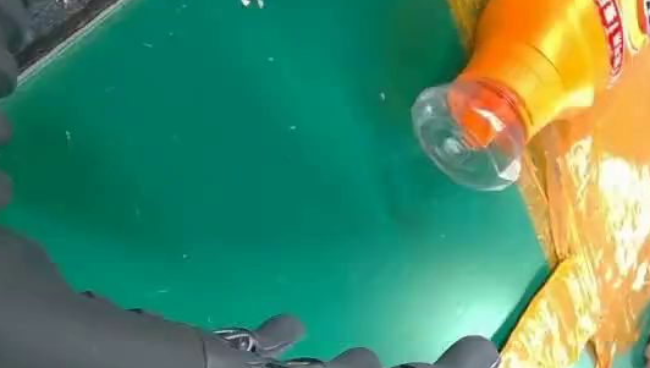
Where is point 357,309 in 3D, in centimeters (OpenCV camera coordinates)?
(1.9, 7.5, 30.9)

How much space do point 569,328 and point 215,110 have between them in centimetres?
40.7

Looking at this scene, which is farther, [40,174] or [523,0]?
[523,0]

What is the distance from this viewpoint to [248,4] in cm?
23.0

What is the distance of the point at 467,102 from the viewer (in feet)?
0.846

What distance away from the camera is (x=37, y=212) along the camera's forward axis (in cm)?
19.8

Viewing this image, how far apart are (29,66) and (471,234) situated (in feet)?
0.901

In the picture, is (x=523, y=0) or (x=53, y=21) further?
(x=523, y=0)

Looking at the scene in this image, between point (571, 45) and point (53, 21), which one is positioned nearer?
point (53, 21)

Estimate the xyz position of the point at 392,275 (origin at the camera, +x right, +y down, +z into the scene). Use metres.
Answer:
(0.042, 0.057, 0.322)

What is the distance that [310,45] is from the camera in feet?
0.826

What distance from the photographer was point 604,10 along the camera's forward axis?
10.94 inches

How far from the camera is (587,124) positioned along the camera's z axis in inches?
16.18

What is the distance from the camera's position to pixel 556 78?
273mm

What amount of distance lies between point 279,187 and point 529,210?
23.0 cm

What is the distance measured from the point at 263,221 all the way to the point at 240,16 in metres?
0.092

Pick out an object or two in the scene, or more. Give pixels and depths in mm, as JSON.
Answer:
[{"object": "bottle", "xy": [549, 40], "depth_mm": 270}]

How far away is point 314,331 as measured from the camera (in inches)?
11.52
